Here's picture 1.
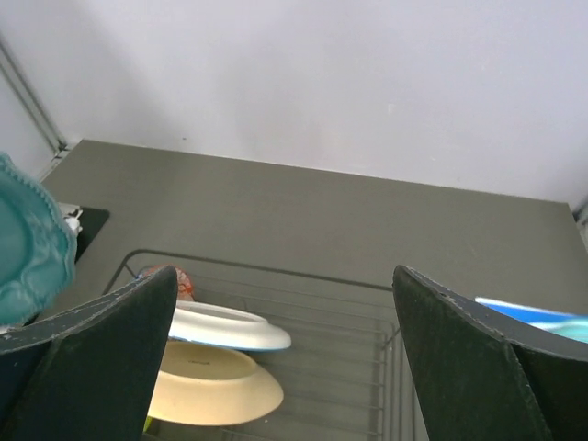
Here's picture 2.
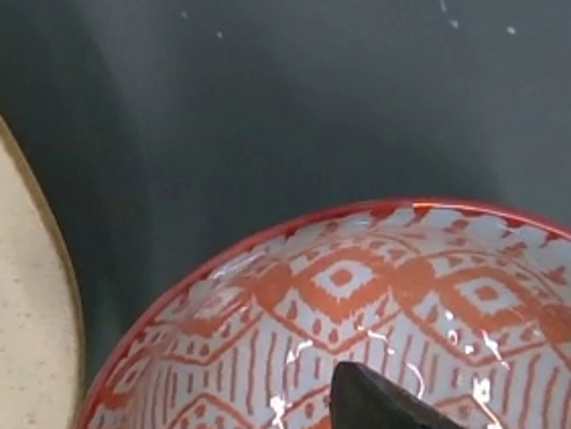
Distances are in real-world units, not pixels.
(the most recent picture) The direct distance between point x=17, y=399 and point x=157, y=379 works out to 3.7 cm.
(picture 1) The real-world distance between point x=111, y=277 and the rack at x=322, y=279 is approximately 36.3 cm.
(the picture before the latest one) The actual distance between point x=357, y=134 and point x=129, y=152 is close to 52.9 cm.
